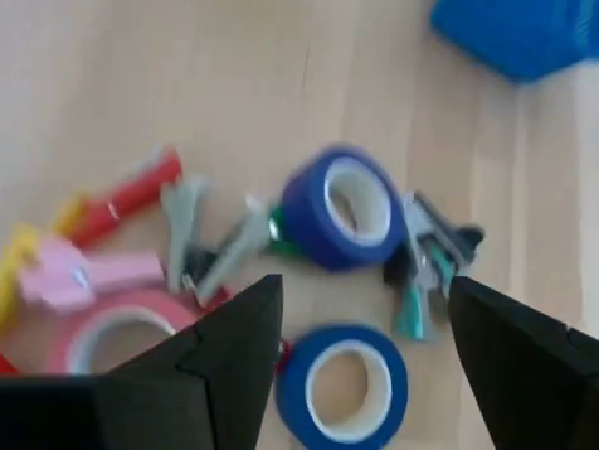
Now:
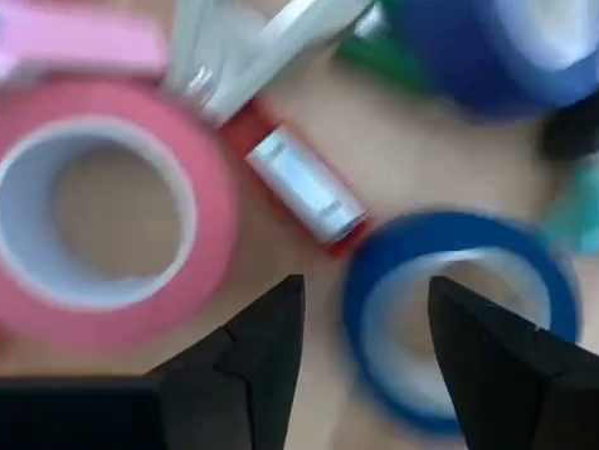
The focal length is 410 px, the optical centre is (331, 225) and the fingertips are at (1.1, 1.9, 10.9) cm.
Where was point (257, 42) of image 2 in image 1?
[218, 256]
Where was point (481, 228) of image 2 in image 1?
[349, 336]
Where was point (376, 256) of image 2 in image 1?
[294, 361]
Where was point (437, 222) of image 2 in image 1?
[326, 333]
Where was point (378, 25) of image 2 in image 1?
[282, 236]
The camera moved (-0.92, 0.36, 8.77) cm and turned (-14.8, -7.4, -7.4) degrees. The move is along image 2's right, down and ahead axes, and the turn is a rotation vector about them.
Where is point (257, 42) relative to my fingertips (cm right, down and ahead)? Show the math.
In image 1: (218, 256)
Lens distortion: small
Corrected for the turn = (218, 256) rotated by (14.8, 7.4, 7.4) degrees = (276, 139)
Disparity in y = 139 - 42 = 97 px
Pixels from centre = 139 - 225 = -86 px
Depth = (focal length * move down - pixels from centre * move ahead) / disparity = (410 * 0.36 - (-86) * 8.77) / 97 = (147.6 - (-754.22)) / 97 = 901.82 / 97 = 9.3 cm
Right of the camera = (x - centre x) * depth / focal length = (257 - 331) * 9.3 / 410 = -1.7 cm
Down from the camera = (y - centre y) * depth / focal length = (42 - 225) * 9.3 / 410 = -4.2 cm
From the fingertips = (right, down, depth) - fingertips = (-1.7, -4.2, 9.3) - (1.1, 1.9, 10.9) = (-2.8, -6.1, -1.6) cm
Between the fingers? no
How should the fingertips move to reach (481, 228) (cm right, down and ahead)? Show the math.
In image 1: (349, 336)
Lens distortion: small
Corrected for the turn = (349, 336) rotated by (14.8, 7.4, 7.4) degrees = (394, 233)
Disparity in x = 394 - 481 = -87 px
Pixels from centre = 394 - 331 = 63 px
Depth = (focal length * move right - pixels from centre * move ahead) / disparity = (410 * (-0.92) - 63 * 8.77) / (-87) = (-377.2 - 552.51) / (-87) = -929.71 / (-87) = 10.7 cm
Right of the camera = (x - centre x) * depth / focal length = (481 - 331) * 10.7 / 410 = 3.9 cm
Down from the camera = (y - centre y) * depth / focal length = (228 - 225) * 10.7 / 410 = 0.1 cm
From the fingertips = (right, down, depth) - fingertips = (3.9, 0.1, 10.7) - (1.1, 1.9, 10.9) = (2.8, -1.8, -0.2) cm
Between the fingers? maybe
